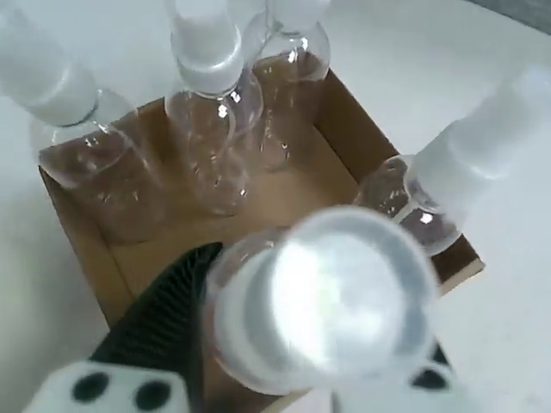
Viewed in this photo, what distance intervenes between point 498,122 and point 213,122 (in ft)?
0.323

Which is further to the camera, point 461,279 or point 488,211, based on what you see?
point 488,211

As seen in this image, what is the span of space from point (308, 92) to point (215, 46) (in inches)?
3.64

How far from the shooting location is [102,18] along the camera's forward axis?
0.301 m

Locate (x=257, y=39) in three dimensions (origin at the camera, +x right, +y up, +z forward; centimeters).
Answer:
(-1.1, 7.2, 16.6)

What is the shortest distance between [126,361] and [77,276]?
0.529ft

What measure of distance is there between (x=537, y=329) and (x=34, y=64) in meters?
0.280

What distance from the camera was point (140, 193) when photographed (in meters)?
0.190

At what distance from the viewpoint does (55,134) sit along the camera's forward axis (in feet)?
0.443

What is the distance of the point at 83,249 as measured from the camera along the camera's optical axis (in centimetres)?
17.5

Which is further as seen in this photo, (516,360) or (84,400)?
(516,360)

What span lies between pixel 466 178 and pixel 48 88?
0.408 feet

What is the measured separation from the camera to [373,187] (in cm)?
15.4

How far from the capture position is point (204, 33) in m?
0.109

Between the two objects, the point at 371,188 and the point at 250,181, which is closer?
the point at 371,188

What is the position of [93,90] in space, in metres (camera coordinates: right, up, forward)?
(-0.065, 0.040, 0.133)

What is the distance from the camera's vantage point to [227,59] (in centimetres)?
12.1

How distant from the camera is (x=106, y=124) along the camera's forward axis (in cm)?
14.1

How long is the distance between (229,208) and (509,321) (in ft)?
0.596

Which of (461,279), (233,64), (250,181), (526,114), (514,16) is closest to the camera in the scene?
(526,114)

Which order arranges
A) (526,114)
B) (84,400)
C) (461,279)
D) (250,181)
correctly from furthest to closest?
(250,181) → (461,279) → (526,114) → (84,400)

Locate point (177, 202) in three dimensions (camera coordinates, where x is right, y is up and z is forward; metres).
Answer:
(-0.066, 0.003, 0.242)

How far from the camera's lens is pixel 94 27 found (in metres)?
0.296
